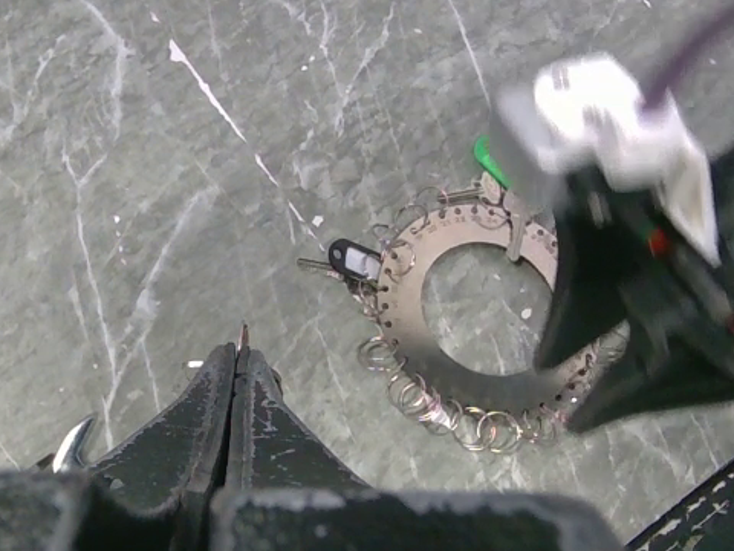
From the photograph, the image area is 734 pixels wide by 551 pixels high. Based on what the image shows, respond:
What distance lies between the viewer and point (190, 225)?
40.9cm

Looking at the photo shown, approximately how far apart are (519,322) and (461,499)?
1.314 feet

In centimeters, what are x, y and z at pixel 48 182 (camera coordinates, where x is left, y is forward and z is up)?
(20.6, 40.2, 6.0)

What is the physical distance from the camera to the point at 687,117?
51.3 centimetres

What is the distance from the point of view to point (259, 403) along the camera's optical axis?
104 mm

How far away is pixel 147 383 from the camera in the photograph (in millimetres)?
367

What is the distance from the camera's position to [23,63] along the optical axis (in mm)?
432

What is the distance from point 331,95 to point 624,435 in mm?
286

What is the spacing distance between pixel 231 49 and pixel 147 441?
42.7 centimetres

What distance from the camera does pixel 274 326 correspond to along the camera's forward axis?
0.394 metres

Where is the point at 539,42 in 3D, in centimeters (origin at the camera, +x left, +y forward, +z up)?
(-12.6, 51.7, 17.4)

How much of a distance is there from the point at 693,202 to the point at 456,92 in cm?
28.3

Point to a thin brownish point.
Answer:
(243, 331)

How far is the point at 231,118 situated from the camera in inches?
17.48

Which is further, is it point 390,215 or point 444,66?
point 444,66

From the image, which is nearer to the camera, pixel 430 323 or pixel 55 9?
pixel 430 323

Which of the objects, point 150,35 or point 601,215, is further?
point 150,35

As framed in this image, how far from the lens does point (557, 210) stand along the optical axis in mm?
212
